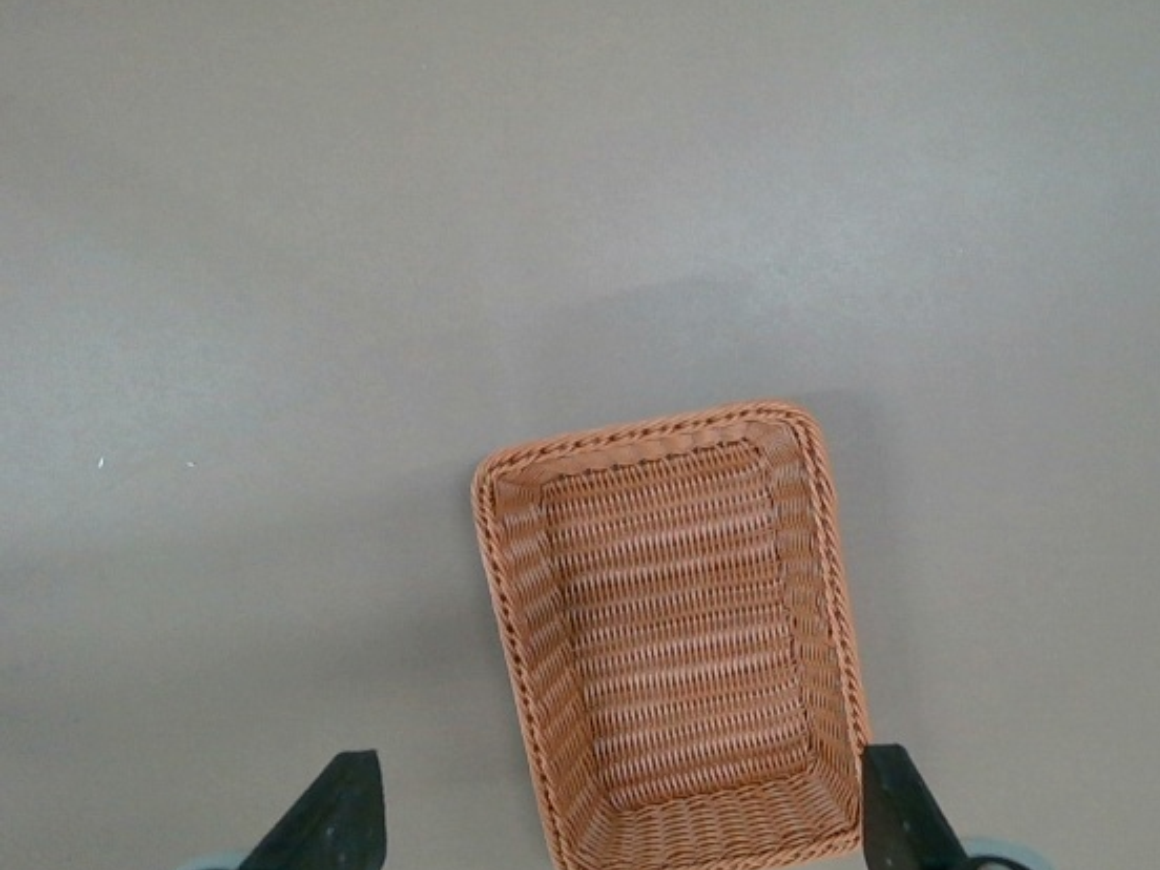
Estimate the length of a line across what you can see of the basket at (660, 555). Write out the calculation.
True size ≈ 24.3 cm
Edge pixels: (511, 680), (850, 618)
Size in the image = sqrt((850 - 511)^2 + (680 - 618)^2) = 345 px
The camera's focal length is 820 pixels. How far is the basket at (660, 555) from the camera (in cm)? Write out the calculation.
Depth = focal length * true size / size in the image = 820 * 24.3 / 345 = 57.8 cm
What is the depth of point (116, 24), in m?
0.579
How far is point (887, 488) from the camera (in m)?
0.615
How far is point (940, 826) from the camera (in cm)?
11.7
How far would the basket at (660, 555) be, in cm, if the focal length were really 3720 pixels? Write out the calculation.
Depth = focal length * true size / size in the image = 3720 * 24.3 / 345 = 262.0 cm
